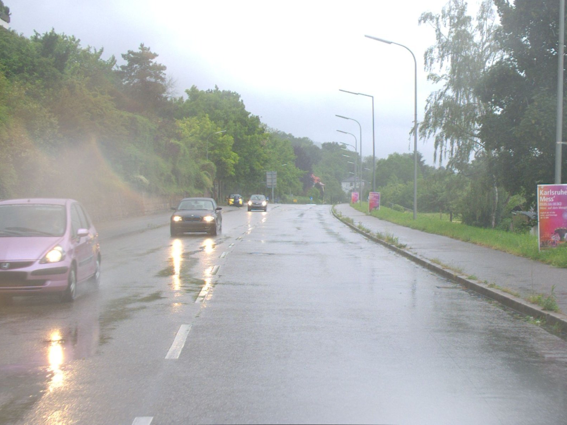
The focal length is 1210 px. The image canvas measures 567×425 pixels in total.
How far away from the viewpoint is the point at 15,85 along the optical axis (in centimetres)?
3763

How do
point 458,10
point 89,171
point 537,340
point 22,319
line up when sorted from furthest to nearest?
point 458,10 → point 89,171 → point 22,319 → point 537,340

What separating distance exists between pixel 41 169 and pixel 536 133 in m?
16.4

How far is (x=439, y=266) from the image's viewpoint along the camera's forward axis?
26618 millimetres

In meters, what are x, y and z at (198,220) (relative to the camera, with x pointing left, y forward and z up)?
(3.13, 44.91, -0.30)

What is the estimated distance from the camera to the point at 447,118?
256 feet

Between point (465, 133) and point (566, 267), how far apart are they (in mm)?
51151

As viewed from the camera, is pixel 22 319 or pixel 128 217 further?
pixel 128 217

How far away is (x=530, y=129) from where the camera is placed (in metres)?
40.4

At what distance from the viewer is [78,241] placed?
1802 centimetres

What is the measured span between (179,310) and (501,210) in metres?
62.4

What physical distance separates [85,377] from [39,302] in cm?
757

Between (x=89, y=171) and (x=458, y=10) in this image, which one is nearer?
(x=89, y=171)

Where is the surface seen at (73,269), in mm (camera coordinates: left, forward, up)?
(3034, 17541, -822)

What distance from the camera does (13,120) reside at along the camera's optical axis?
3436cm

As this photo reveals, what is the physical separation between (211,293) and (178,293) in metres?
0.58

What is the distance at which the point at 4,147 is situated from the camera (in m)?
33.8

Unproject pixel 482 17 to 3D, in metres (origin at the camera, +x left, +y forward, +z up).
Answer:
(-12.38, 75.57, 12.06)

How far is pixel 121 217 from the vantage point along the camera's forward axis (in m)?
60.4

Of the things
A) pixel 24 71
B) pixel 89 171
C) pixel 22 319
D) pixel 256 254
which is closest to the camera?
pixel 22 319

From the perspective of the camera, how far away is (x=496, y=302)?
1846 cm

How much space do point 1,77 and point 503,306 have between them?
24061mm

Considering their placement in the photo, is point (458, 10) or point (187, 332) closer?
point (187, 332)
